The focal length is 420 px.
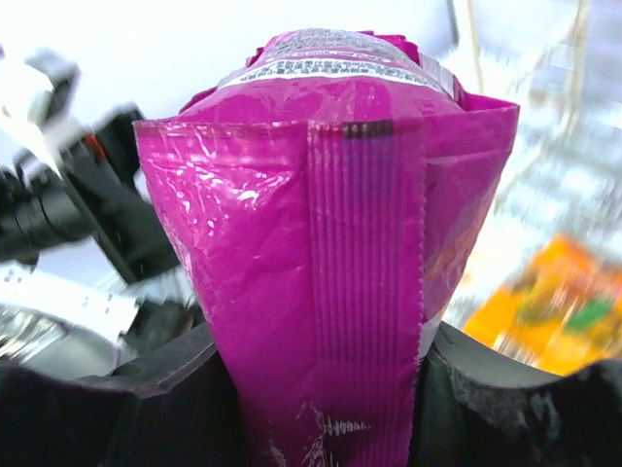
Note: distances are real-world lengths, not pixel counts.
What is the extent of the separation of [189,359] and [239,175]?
0.038m

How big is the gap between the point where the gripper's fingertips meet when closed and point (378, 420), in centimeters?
7.2

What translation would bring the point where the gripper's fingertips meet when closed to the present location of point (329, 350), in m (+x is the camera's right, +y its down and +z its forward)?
(-0.001, 0.001, -0.074)

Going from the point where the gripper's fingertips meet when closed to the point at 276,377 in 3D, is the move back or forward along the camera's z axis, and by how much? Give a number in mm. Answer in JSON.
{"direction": "back", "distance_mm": 70}

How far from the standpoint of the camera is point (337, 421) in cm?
8.1

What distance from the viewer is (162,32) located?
65.7cm

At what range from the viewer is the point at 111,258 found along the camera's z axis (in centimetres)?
30.3

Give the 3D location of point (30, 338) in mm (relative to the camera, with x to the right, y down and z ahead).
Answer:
(-556, 208, 845)

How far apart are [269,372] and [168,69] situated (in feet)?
2.348

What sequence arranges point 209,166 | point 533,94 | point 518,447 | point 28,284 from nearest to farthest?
point 518,447 → point 209,166 → point 28,284 → point 533,94

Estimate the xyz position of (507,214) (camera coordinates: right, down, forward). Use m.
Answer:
(0.285, -0.027, 0.596)

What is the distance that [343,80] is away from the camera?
76mm

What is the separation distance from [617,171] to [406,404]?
2.109 ft

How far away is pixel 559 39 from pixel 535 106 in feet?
0.654

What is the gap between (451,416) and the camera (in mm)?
62

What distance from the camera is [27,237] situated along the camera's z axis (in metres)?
0.324

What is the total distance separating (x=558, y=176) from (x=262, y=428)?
642 mm

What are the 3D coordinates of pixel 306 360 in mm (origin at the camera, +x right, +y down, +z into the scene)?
(-1, 23, 76)

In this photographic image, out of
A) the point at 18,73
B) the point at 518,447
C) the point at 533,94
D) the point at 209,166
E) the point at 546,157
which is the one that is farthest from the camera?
the point at 533,94

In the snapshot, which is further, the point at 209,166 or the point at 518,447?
the point at 209,166

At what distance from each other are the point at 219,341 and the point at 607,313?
0.462 m

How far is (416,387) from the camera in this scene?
3.35 inches

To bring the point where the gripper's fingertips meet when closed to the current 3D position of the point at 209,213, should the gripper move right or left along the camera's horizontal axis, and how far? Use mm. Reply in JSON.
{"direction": "left", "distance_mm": 22}

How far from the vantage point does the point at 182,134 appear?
0.067 m

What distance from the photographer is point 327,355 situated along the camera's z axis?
0.075 meters

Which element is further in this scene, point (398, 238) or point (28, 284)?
point (28, 284)
